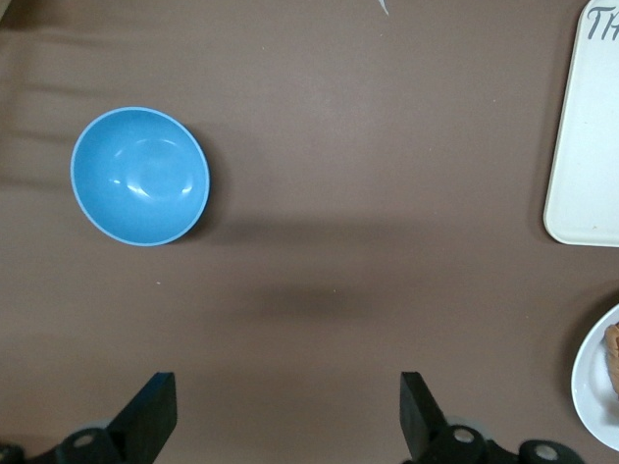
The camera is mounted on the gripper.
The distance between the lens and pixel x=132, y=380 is 46.7 cm.
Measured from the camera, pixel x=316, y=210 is 42.7 cm away.
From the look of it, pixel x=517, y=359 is 46.1 cm from the camera.
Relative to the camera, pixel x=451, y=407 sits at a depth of 47.3 cm.
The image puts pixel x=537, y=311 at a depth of 44.9 cm.
